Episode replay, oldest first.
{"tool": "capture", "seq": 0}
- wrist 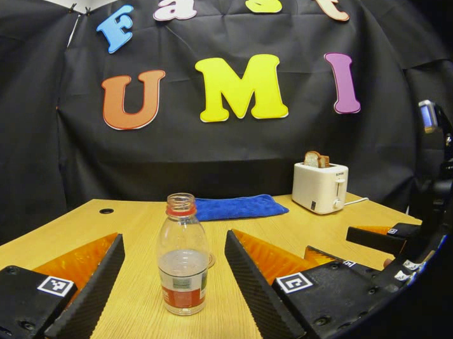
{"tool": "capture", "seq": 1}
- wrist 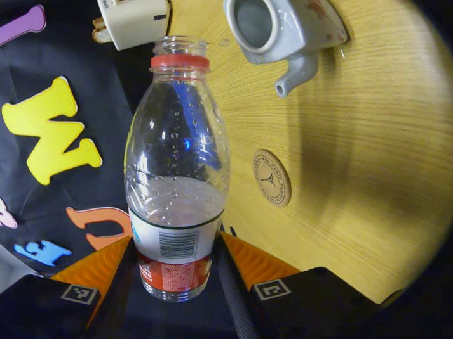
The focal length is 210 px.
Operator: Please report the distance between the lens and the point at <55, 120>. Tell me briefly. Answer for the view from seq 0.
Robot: It's about 65.4 centimeters away.
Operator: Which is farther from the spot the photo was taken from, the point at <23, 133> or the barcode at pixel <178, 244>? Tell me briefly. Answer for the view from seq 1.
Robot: The point at <23, 133> is the farther one.
